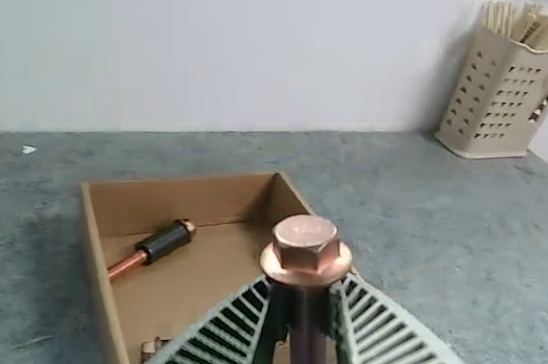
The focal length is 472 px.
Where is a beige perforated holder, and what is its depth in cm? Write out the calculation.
Position in the image: (516, 81)
Edges: (483, 157), (528, 47)
Size in pixels = sqrt((528 - 483)**2 + (157 - 47)**2) = 119 px
True size ~ 15.6 cm
Depth = focal length * true size / size in pixels = 472 * 15.6 / 119 = 61.9 cm
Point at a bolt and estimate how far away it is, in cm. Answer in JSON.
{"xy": [307, 258], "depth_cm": 10.6}
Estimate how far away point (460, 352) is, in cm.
35.0
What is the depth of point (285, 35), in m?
0.488
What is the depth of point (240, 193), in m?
0.379
